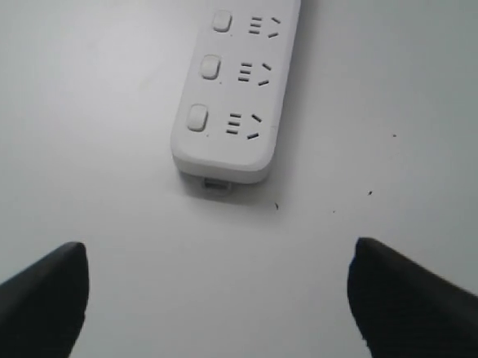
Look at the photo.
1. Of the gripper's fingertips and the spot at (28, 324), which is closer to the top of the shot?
the gripper's fingertips
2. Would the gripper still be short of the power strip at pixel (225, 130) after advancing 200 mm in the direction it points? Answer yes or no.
no
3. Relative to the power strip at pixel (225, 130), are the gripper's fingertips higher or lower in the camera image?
lower
